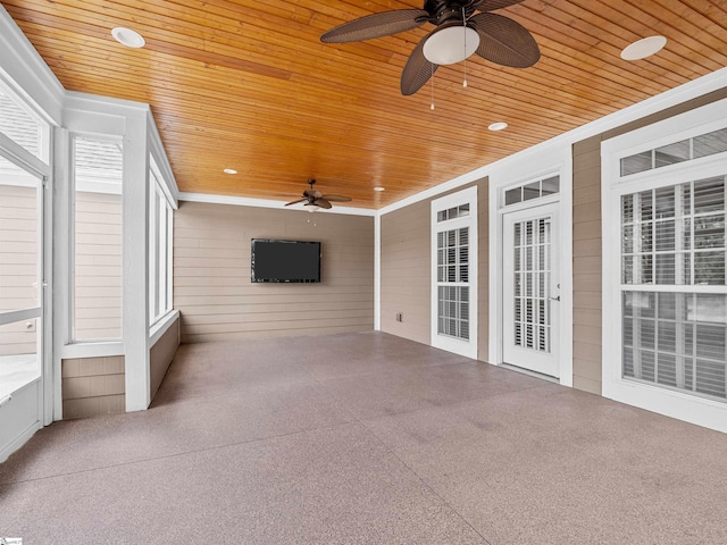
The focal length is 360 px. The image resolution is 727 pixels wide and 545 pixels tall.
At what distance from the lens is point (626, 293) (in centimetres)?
343

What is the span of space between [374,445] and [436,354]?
318cm

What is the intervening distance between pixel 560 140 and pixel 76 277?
495 cm

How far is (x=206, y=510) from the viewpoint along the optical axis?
6.04 ft

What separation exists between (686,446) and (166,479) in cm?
342

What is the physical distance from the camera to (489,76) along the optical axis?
2.80 meters

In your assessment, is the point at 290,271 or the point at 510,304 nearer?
the point at 510,304

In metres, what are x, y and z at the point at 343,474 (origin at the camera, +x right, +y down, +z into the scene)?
(-0.12, 1.21, 2.19)

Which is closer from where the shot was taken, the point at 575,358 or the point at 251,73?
the point at 251,73

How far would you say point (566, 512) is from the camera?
1.84 metres

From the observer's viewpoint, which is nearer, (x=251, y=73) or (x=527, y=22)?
(x=527, y=22)

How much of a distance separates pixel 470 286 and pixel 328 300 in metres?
3.22

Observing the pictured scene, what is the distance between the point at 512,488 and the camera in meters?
2.04

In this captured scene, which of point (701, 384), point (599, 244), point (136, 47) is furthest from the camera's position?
point (599, 244)

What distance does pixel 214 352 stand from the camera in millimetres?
5656

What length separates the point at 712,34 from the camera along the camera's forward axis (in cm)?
233

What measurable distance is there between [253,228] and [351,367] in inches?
141

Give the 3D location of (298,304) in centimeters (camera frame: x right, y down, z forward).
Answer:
(-131, 65, 728)

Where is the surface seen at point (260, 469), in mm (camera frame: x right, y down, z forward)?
(-633, 1213, 2234)

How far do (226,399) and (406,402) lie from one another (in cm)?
173

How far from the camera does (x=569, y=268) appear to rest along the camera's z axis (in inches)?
153

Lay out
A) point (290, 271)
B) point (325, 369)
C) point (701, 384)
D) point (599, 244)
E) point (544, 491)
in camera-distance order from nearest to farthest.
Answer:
point (544, 491)
point (701, 384)
point (599, 244)
point (325, 369)
point (290, 271)

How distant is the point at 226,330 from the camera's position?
264 inches
